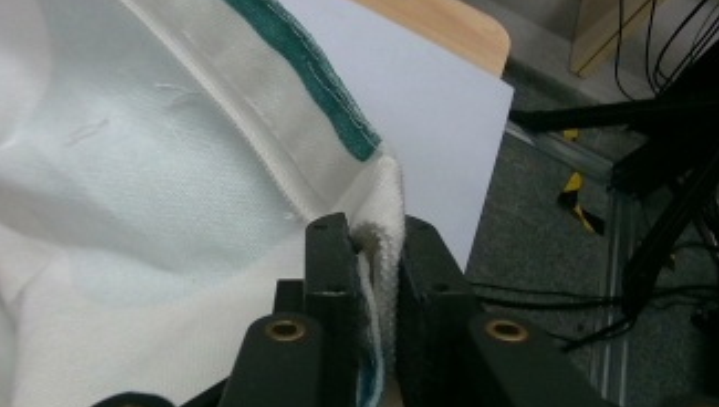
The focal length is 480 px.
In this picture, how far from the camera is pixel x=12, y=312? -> around 172 mm
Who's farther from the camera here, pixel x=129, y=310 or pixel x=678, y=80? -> pixel x=678, y=80
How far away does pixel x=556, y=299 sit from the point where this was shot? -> around 1027 mm
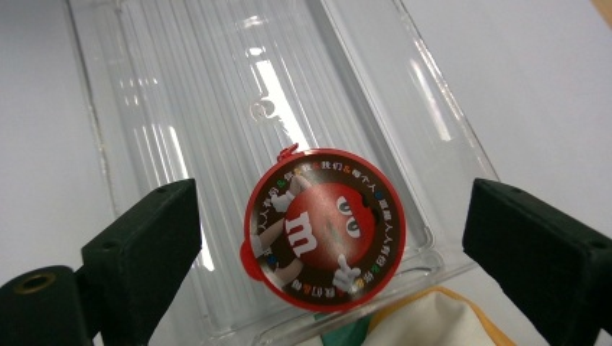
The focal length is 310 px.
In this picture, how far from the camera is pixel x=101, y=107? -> around 212 mm
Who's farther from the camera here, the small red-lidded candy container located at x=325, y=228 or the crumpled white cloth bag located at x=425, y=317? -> the crumpled white cloth bag
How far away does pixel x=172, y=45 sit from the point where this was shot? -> around 228 mm
